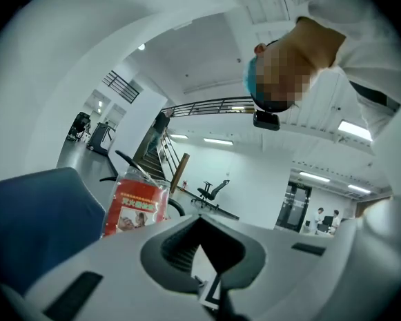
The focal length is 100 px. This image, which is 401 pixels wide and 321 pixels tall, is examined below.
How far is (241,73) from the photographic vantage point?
3.784 m

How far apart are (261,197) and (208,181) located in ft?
5.821

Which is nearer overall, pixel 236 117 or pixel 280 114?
pixel 280 114

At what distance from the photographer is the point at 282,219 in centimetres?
379.1

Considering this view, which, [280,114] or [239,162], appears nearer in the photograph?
[280,114]

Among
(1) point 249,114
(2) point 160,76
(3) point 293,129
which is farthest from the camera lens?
(2) point 160,76

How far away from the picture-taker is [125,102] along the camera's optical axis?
4.092 m

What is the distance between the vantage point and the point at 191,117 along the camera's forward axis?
3591 millimetres

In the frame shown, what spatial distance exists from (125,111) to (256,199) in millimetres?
6610

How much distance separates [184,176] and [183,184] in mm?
341

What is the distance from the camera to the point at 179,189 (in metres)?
3.928

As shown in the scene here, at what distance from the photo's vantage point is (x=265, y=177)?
9.063ft

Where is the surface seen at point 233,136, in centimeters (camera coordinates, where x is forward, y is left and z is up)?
(338.1, -108.9, 81.8)

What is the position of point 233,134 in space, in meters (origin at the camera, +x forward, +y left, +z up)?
(3.287, -1.084, 0.843)

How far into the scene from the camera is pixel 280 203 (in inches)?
90.21

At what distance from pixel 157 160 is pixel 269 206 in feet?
12.092

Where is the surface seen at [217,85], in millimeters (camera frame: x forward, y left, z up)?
(4829, -911, 4004)

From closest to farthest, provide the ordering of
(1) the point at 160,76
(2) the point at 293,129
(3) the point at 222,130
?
1. (2) the point at 293,129
2. (3) the point at 222,130
3. (1) the point at 160,76

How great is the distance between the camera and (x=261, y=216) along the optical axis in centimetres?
242.1

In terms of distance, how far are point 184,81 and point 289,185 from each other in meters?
8.000

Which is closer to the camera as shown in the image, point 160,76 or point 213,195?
point 213,195

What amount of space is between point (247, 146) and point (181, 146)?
303.2 centimetres

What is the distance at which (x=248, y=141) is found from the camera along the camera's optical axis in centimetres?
326.5
